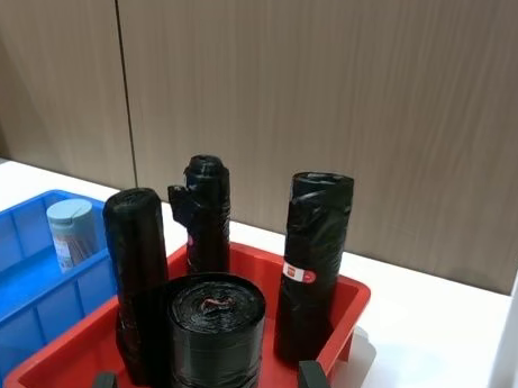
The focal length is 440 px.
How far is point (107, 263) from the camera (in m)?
0.433
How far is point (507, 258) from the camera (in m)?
0.450
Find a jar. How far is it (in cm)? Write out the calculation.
Pixel: (72, 232)
Edges: (53, 238), (94, 227)
Apparent size = √((94 − 53)² + (238 − 227)²) = 42 px
Real size ≈ 4.5 cm
Depth = focal length × real size / apparent size = 440 × 4.5 / 42 = 47.1 cm
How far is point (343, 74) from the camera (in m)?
0.461
